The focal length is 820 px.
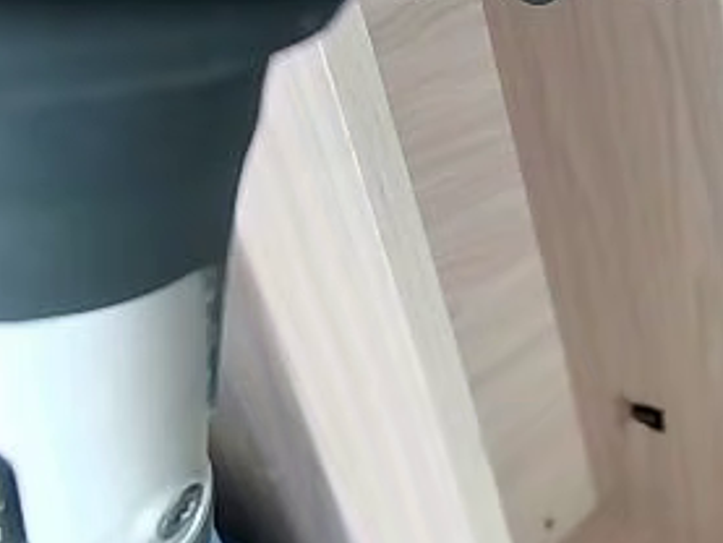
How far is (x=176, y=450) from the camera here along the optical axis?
8.3 cm

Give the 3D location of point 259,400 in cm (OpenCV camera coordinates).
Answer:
(-4.5, 5.9, 41.2)

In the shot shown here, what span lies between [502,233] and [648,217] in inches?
5.59

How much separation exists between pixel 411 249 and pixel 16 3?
0.240 meters

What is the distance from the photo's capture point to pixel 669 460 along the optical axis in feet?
2.514

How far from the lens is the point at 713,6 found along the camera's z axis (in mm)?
529

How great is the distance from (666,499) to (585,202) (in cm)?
31.4

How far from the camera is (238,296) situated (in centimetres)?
38.3

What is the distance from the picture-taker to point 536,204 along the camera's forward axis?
2.444ft

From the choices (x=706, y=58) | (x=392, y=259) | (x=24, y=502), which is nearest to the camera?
(x=24, y=502)

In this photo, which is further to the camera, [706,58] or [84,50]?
[706,58]

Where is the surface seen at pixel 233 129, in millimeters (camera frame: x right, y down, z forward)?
(-10, -11, 65)

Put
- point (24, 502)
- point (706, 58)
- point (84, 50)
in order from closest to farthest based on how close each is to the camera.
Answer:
1. point (84, 50)
2. point (24, 502)
3. point (706, 58)

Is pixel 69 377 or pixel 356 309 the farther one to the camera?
pixel 356 309

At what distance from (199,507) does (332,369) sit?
9.94 inches

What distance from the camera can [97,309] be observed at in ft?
0.214

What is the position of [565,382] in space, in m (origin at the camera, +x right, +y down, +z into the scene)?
(0.207, 0.111, 0.823)

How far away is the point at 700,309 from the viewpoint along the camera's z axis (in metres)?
0.657

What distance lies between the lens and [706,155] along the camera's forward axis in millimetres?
586

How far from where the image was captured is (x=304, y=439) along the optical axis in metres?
0.396

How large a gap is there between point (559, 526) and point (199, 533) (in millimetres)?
825

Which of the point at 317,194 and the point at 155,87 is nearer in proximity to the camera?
the point at 155,87

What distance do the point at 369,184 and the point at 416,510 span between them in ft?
0.484
